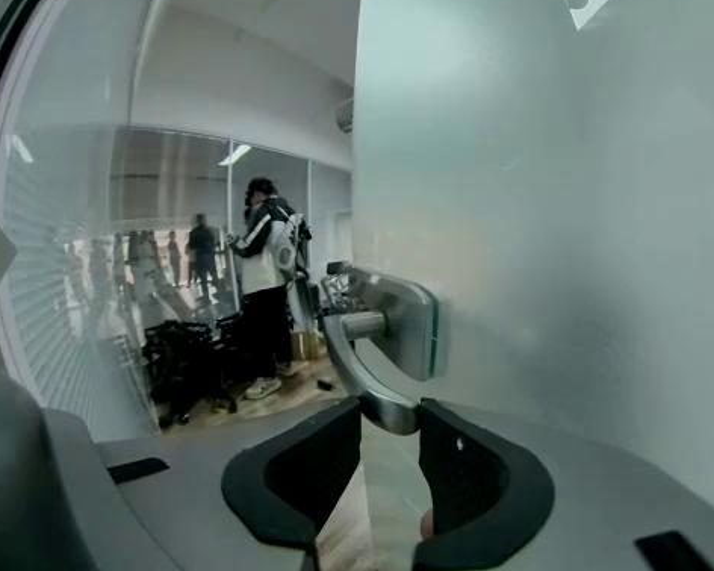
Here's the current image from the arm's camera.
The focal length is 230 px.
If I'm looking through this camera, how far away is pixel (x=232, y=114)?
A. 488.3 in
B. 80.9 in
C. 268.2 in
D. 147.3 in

B. 80.9 in

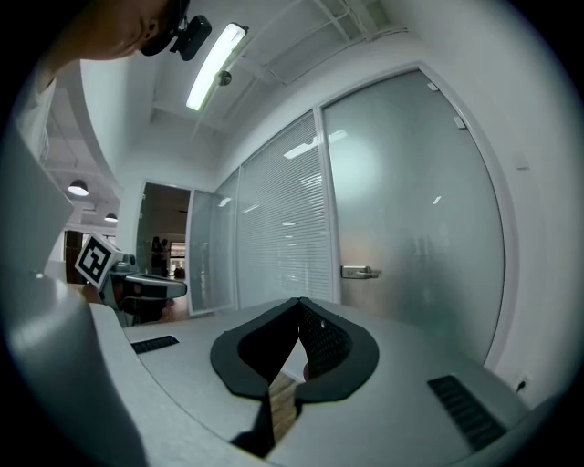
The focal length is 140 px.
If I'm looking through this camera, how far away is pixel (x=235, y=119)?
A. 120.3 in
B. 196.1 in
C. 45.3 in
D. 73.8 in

D. 73.8 in

